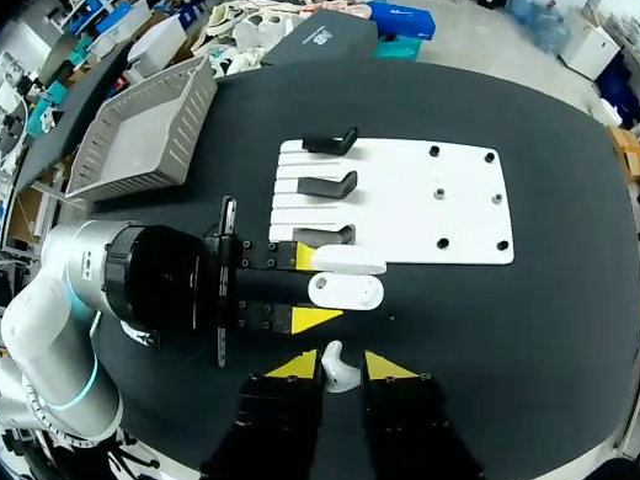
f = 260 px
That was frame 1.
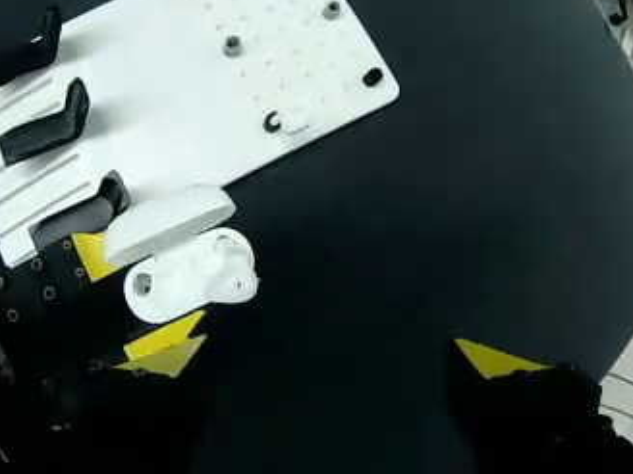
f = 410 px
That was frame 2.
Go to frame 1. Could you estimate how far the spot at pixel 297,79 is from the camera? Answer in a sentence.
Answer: The spot at pixel 297,79 has a depth from the camera of 14.9 inches.
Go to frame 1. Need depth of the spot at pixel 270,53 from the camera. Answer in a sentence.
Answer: Looking through the camera, the spot at pixel 270,53 is about 23.0 inches away.
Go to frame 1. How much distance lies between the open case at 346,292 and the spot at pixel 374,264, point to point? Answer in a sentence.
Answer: The vector from the open case at 346,292 to the spot at pixel 374,264 has a length of 1.0 inches.
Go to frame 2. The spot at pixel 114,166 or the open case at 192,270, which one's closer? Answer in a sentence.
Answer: Comparing the open case at 192,270 with the spot at pixel 114,166, the nearer to the camera is the open case at 192,270.
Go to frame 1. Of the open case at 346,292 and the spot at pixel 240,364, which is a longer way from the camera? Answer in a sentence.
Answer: For the open case at 346,292 versus the spot at pixel 240,364, the deeper object is the spot at pixel 240,364.
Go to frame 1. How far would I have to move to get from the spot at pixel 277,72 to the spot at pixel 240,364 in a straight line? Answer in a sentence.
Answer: The segment joining the spot at pixel 277,72 and the spot at pixel 240,364 has a length of 18.5 inches.
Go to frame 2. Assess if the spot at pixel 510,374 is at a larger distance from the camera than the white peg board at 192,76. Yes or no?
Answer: No.
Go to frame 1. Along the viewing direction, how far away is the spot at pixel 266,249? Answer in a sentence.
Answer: The spot at pixel 266,249 is at a depth of 7.4 inches.
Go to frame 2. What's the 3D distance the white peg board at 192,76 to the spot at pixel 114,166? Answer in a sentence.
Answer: The distance of the white peg board at 192,76 from the spot at pixel 114,166 is about 3.0 inches.
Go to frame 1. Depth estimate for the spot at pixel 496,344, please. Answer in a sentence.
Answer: The z-distance from the camera to the spot at pixel 496,344 is 9.4 inches.
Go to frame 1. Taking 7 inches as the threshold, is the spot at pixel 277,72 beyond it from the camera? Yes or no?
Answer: Yes.
